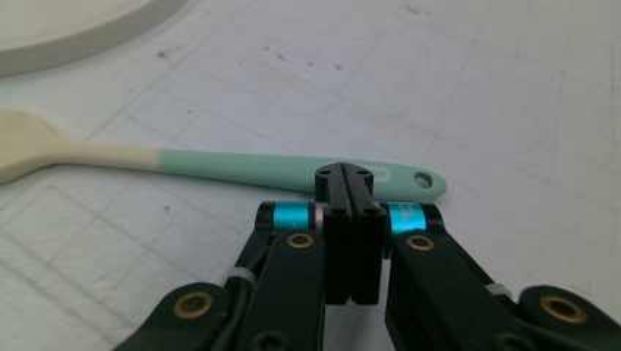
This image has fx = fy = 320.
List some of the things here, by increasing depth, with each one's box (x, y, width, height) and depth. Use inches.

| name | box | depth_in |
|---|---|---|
| mint green spatula | [0, 108, 447, 92] | 4.8 |
| white round plate | [0, 0, 187, 76] | 5.7 |

